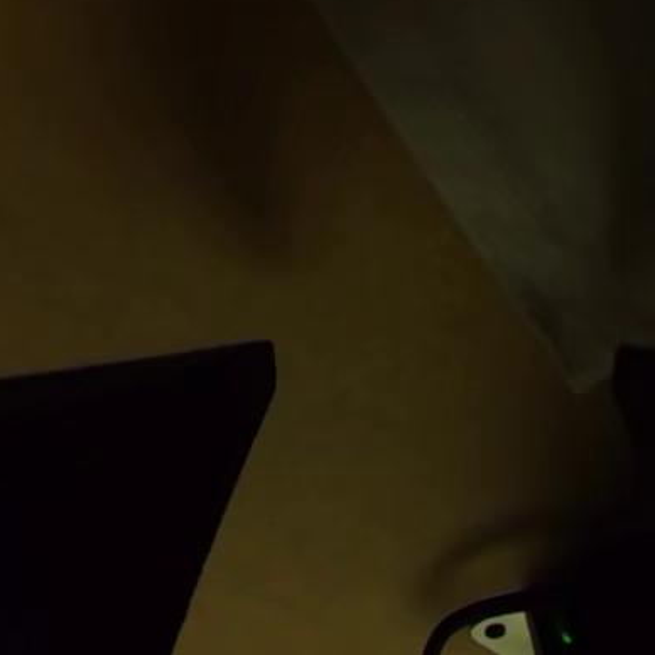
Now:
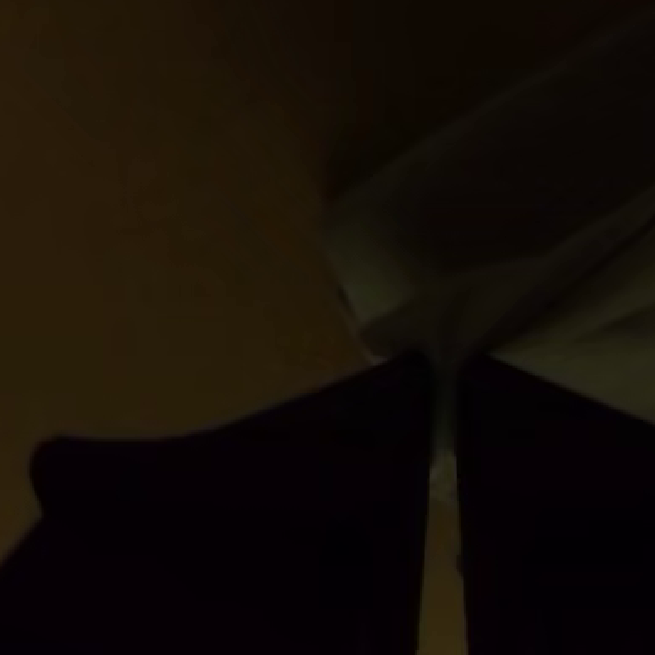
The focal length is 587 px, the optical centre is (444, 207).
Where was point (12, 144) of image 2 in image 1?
out of view
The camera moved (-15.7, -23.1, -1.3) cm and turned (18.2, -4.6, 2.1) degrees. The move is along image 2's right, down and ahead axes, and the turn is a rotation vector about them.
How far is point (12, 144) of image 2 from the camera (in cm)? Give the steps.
In image 1: out of view, so can't triangulate
Estimated depth ≈ 18.5 cm
